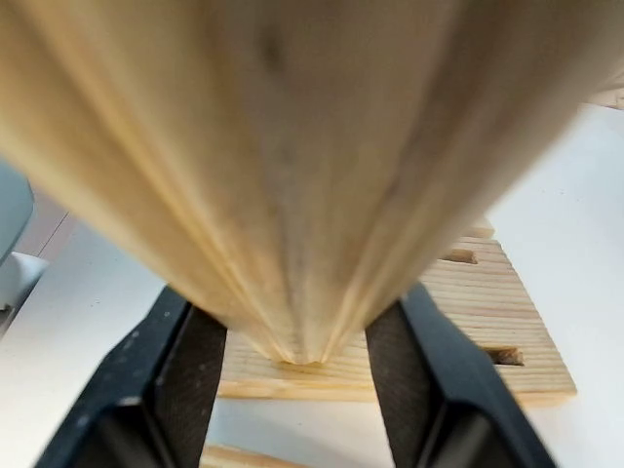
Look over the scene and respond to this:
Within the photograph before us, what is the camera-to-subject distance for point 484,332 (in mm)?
124

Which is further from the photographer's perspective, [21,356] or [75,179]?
[21,356]

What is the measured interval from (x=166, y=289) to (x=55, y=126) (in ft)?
0.133

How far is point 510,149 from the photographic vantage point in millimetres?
44

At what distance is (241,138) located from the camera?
0.128 feet

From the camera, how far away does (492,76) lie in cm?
3.6

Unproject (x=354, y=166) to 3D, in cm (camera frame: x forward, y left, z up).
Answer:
(4.2, -0.7, 1.2)

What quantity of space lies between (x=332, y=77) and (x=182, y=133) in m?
0.020

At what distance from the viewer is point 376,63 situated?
0.111 ft

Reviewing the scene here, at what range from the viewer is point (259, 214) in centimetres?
4.8

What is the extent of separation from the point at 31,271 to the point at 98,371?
21.8cm

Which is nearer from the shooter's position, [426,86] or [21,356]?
[426,86]

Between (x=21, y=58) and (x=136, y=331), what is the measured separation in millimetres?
49

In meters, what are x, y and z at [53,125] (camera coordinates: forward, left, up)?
(0.039, 0.033, 0.017)

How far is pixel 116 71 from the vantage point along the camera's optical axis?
3.5 cm

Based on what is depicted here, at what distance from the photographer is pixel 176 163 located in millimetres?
42

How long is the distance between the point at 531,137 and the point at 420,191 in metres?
0.017

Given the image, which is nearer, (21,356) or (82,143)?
(82,143)

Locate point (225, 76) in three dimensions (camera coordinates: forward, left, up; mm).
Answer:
(35, 9, 20)

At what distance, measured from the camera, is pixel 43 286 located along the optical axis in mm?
206
